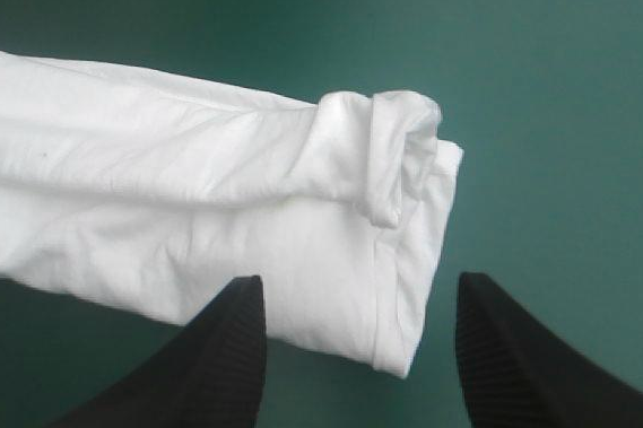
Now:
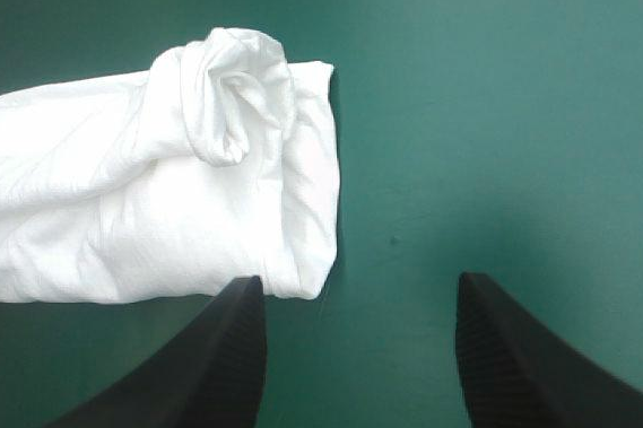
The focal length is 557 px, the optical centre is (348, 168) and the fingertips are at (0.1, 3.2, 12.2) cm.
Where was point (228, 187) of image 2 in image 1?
[354, 243]
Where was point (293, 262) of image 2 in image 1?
[400, 337]
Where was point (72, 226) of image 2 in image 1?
[149, 229]
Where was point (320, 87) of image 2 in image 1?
[451, 168]
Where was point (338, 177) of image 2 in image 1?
[437, 259]
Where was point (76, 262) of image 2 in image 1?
[140, 268]
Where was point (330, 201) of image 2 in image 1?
[425, 281]
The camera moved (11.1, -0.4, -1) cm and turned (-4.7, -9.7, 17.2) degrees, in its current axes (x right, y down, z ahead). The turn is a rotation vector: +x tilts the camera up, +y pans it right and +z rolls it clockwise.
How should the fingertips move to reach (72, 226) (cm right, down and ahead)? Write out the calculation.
Match in image 1: (149, 229)
Lens distortion: small
With the camera's turn undone = (149, 229) rotated by (4.7, 9.7, -17.2) degrees = (269, 222)
Disparity in x = 269 − 72 = 197 px
Pixels from centre = 269 − 348 = -79 px
Depth = (focal length × move right − pixels from centre × move ahead) ÷ disparity = (557 × 11.1 − (-79) × (-1)) ÷ 197 = (6182.7 − 79) ÷ 197 = 6103.7 ÷ 197 = 31.0 cm
Right of the camera ≈ -15.2 cm
Down from the camera ≈ 3.2 cm
Offset = (right, down, depth) − fingertips = (-15.2, 3.2, 31.0) − (0.1, 3.2, 12.2) = (-15.3, 0.0, 18.8) cm
Would the fingertips close on that exact spot? no
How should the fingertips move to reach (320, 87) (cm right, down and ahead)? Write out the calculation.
Match in image 1: (451, 168)
Lens distortion: small
With the camera's turn undone = (451, 168) rotated by (4.7, 9.7, -17.2) degrees = (540, 75)
Disparity in x = 540 − 320 = 220 px
Pixels from centre = 540 − 348 = 192 px
Depth = (focal length × move right − pixels from centre × move ahead) ÷ disparity = (557 × 11.1 − 192 × (-1)) ÷ 220 = (6182.7 − (-192)) ÷ 220 = 6374.7 ÷ 220 = 29.0 cm
Right of the camera = (x − centre x) × depth ÷ focal length = (320 − 348) × 29.0 ÷ 557 = -1.5 cm
Down from the camera = (y − centre y) × depth ÷ focal length = (87 − 168) × 29.0 ÷ 557 = -4.2 cm
Offset = (right, down, depth) − fingertips = (-1.5, -4.2, 29.0) − (0.1, 3.2, 12.2) = (-1.6, -7.4, 16.8) cm
Would the fingertips close on that exact spot? no
